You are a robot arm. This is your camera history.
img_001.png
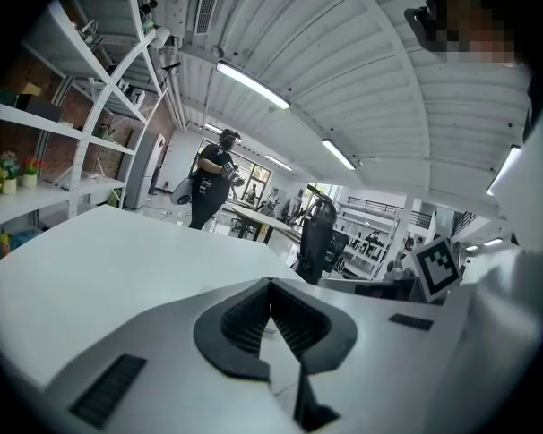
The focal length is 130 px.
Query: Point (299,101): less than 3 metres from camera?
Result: Yes.
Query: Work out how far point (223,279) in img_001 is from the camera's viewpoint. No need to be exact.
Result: The camera is 0.3 metres from point (223,279) in img_001.
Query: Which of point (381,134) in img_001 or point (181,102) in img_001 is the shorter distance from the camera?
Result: I'd say point (381,134) in img_001.
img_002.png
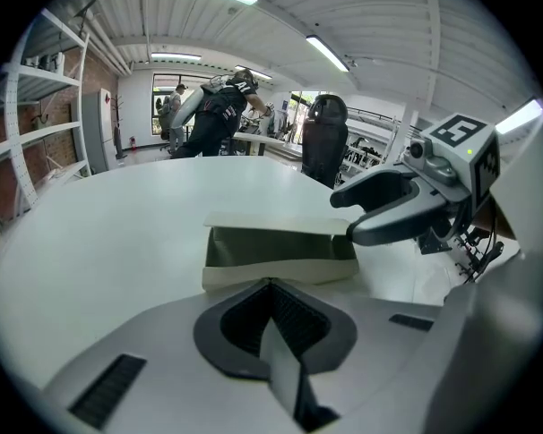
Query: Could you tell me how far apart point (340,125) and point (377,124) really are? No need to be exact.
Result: 3.7 metres
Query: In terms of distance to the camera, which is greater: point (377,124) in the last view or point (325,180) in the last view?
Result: Point (377,124) in the last view is the more distant one.
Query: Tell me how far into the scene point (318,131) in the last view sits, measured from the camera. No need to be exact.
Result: It's about 0.7 metres away.
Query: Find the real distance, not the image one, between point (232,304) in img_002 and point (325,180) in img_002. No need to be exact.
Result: It's about 0.9 metres.
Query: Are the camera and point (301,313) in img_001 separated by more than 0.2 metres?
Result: No.
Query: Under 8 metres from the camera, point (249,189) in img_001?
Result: Yes.
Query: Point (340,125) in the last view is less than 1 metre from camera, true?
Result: Yes.
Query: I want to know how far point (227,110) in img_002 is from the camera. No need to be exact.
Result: 1.0 metres.
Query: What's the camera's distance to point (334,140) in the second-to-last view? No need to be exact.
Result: I'd estimate 2.7 metres.
